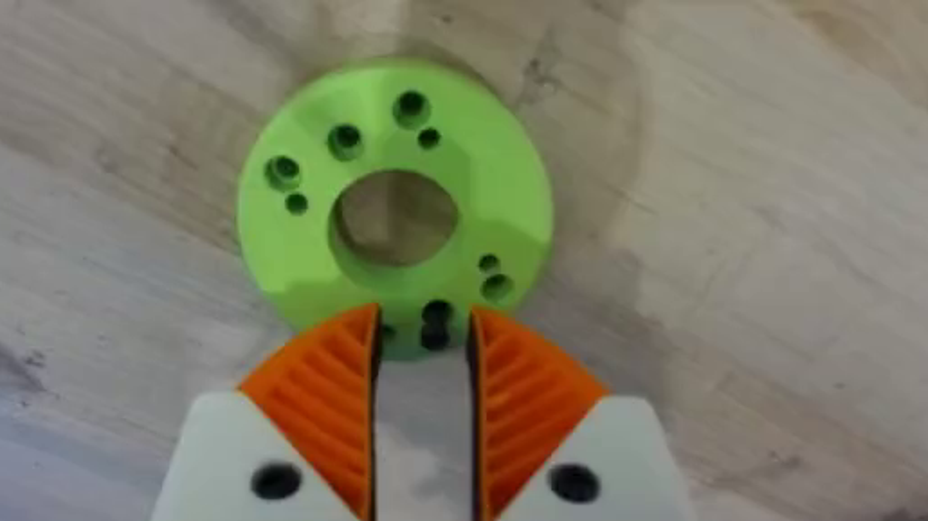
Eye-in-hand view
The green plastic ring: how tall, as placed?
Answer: I'd say 2.2 cm.
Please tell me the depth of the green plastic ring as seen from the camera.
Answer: Roughly 17.6 cm from the viewpoint.
